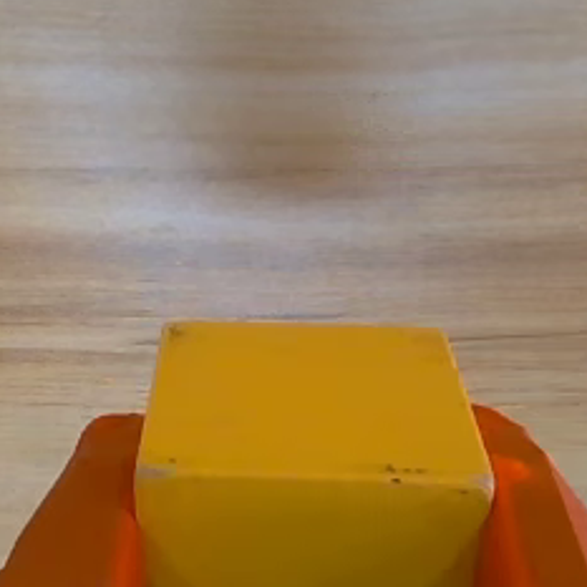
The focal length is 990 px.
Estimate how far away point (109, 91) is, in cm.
21.6
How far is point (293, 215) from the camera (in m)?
0.230
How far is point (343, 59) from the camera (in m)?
0.213
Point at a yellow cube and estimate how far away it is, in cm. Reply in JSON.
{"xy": [316, 474], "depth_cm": 11.4}
